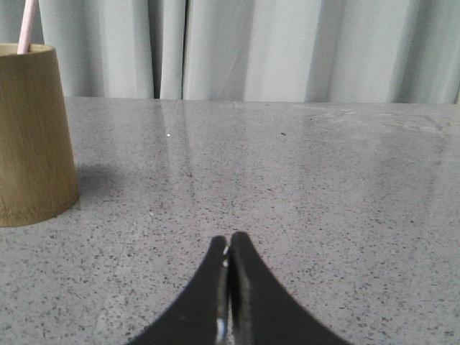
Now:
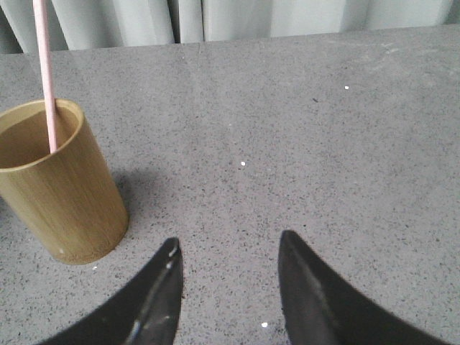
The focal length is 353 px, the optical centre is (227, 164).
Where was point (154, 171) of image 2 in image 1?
[116, 166]
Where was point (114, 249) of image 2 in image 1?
[55, 217]
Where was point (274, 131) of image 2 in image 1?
[244, 149]
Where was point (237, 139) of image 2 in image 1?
[206, 152]
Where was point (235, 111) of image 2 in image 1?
[206, 136]
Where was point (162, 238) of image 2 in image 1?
[113, 211]
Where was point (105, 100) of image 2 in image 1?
[77, 124]
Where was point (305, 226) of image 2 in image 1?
[273, 207]
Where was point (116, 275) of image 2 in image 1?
[51, 236]
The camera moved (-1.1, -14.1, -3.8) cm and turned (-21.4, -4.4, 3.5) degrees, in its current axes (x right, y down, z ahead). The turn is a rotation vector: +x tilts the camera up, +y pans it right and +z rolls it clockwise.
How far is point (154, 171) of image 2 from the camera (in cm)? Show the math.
In image 1: (116, 166)
Lens distortion: small
With the camera's turn undone = (116, 166) rotated by (21.4, 4.4, -3.5) degrees = (135, 36)
Disparity in y = 36 - 171 = -135 px
Pixels from centre = 36 - 164 = -128 px
Depth = (focal length * move down - pixels from centre * move ahead) / disparity = (353 * (-14.1) - (-128) * (-3.8)) / (-135) = (-4977.3 - 486.4) / (-135) = -5463.7 / (-135) = 40.5 cm
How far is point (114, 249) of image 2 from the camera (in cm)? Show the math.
In image 1: (55, 217)
Lens distortion: small
With the camera's turn undone = (55, 217) rotated by (21.4, 4.4, -3.5) degrees = (86, 93)
Disparity in y = 93 - 249 = -156 px
Pixels from centre = 93 - 164 = -71 px
Depth = (focal length * move down - pixels from centre * move ahead) / disparity = (353 * (-14.1) - (-71) * (-3.8)) / (-156) = (-4977.3 - 269.8) / (-156) = -5247.1 / (-156) = 33.6 cm
